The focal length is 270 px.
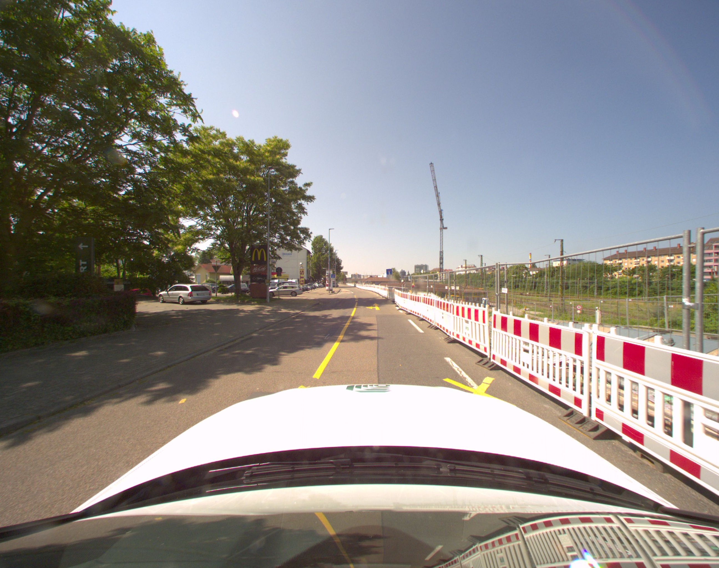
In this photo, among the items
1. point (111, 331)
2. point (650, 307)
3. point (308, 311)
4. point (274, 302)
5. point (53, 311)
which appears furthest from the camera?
point (650, 307)

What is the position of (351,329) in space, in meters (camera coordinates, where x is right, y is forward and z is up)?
(-0.45, 9.05, -1.57)

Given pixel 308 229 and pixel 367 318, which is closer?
pixel 367 318

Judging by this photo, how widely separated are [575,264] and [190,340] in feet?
28.9

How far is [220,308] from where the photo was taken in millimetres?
16106

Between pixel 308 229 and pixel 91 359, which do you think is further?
pixel 308 229

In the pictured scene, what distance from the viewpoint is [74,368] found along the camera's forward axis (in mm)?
4876

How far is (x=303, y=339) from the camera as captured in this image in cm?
768

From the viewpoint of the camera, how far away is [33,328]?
5.86m

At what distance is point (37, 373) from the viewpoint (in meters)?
4.61

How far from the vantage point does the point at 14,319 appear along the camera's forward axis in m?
5.56

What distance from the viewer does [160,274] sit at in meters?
23.2

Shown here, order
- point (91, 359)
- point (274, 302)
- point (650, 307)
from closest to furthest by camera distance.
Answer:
point (91, 359), point (274, 302), point (650, 307)

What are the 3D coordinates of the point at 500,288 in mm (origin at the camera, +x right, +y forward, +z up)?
(3023, 5972, -122)

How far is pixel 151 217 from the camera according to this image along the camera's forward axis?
30.5 ft

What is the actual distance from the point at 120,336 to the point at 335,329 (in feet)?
20.1

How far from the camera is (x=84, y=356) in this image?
5.60m

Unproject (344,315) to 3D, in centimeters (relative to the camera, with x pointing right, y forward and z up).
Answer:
(-101, 1382, -166)

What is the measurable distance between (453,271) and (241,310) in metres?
11.9

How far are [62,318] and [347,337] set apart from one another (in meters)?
6.96

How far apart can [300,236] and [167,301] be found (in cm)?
1154

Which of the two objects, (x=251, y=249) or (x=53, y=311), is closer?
(x=53, y=311)

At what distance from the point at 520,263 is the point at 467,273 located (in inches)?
104
